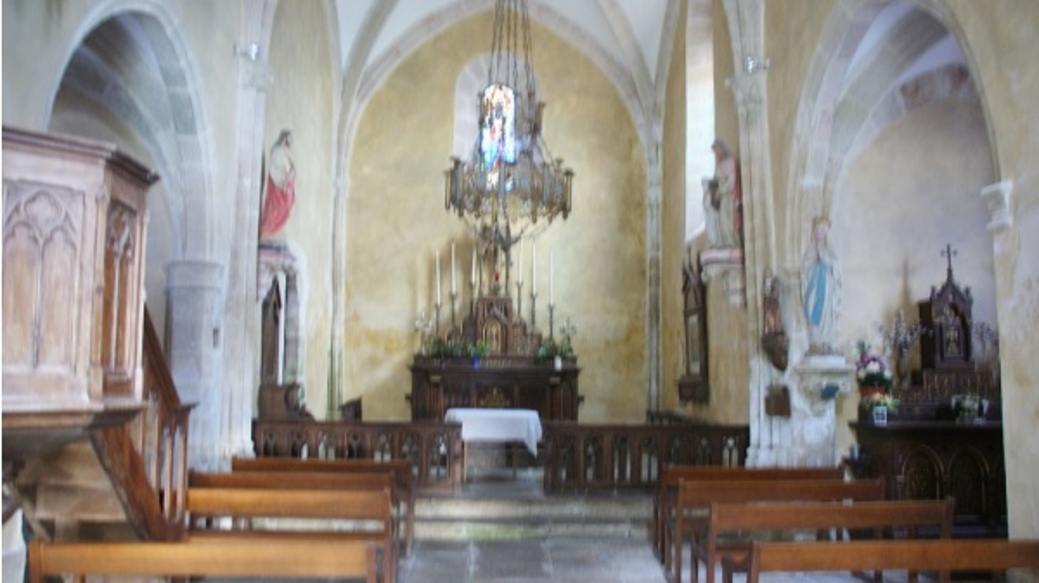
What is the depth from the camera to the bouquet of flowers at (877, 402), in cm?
880.5
